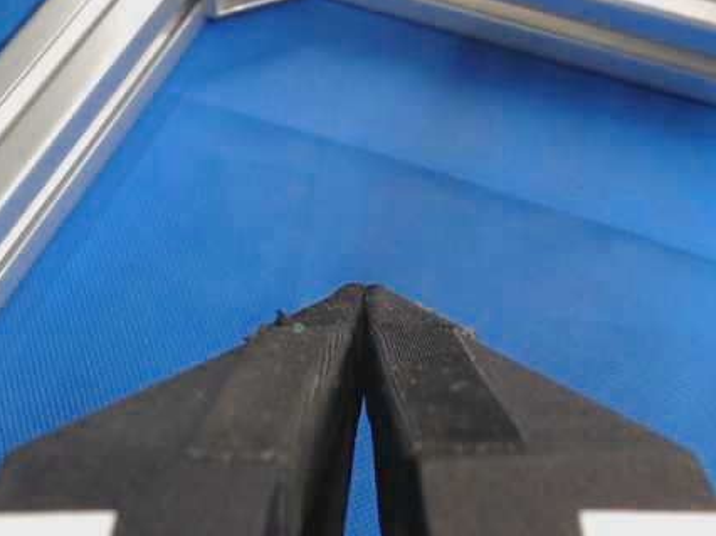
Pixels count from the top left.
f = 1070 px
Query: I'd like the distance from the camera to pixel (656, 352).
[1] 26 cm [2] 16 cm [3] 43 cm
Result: [1] 26 cm
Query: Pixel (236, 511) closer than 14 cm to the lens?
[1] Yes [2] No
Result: [1] Yes
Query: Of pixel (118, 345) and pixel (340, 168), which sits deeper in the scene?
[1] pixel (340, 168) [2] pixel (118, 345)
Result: [1] pixel (340, 168)
